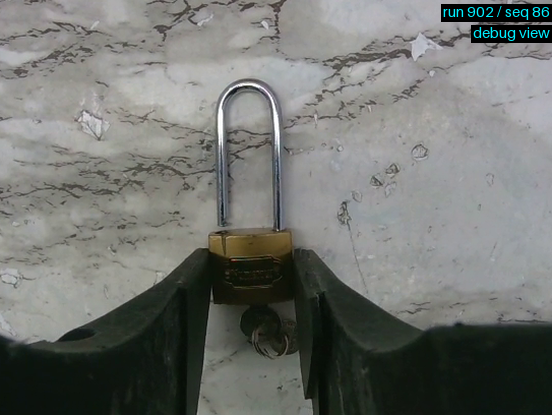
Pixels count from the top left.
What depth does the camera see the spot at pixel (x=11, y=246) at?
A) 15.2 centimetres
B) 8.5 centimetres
A
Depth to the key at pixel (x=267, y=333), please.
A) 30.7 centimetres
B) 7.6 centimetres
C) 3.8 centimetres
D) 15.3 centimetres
D
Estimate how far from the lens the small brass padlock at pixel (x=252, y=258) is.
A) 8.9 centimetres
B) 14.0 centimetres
B
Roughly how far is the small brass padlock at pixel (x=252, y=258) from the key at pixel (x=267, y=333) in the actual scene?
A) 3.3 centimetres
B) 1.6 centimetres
A
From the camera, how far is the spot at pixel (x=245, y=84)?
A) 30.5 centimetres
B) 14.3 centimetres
B
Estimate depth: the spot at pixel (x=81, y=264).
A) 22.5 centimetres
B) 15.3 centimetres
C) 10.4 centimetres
B
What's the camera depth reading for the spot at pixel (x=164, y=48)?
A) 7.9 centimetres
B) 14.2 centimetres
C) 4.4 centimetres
B
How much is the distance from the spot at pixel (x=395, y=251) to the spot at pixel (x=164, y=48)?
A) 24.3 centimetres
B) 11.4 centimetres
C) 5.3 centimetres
B
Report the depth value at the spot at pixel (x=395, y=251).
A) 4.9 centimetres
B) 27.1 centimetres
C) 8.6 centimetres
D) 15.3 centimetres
D
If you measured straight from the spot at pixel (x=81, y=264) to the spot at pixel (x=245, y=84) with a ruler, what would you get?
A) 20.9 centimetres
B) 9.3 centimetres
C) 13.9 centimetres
B
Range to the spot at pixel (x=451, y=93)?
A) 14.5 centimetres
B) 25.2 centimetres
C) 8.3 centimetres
A
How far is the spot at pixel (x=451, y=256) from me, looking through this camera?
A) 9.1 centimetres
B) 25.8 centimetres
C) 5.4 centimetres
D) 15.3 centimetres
D
